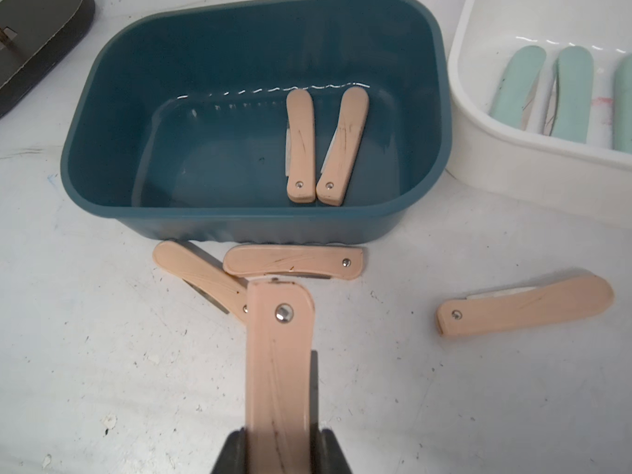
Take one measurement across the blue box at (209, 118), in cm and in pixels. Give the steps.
Real span: about 24.7 cm
Opposite edges: (73, 118), (452, 118)
Span in the image = 452 - 73 = 379 px
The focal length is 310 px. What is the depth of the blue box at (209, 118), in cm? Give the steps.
Distance = focal length * real span / span in the image = 310 * 24.7 / 379 = 20.2 cm
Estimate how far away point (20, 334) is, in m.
0.246
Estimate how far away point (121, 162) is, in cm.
25.8
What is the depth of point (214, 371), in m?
0.213
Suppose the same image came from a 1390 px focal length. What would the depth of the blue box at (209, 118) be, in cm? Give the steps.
Distance = focal length * real span / span in the image = 1390 * 24.7 / 379 = 90.6 cm
